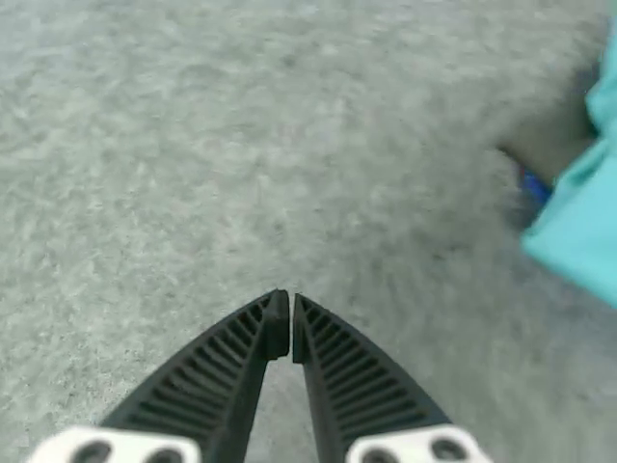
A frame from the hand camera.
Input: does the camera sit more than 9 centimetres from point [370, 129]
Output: yes
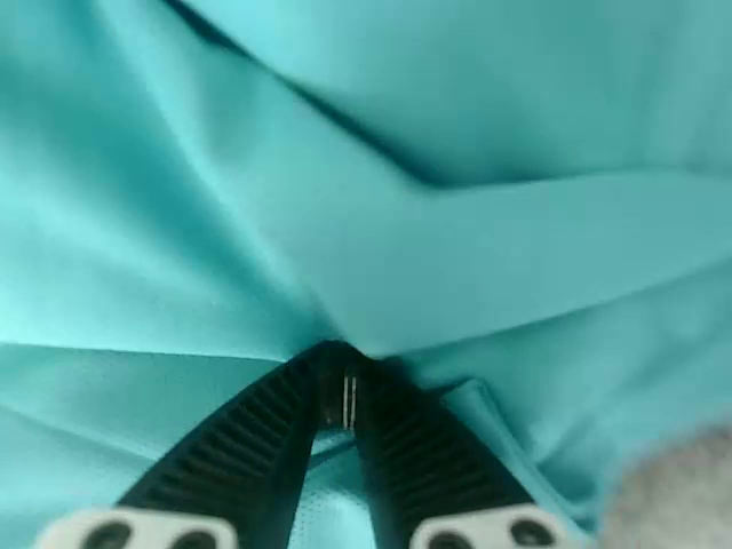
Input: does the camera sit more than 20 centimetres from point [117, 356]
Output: no
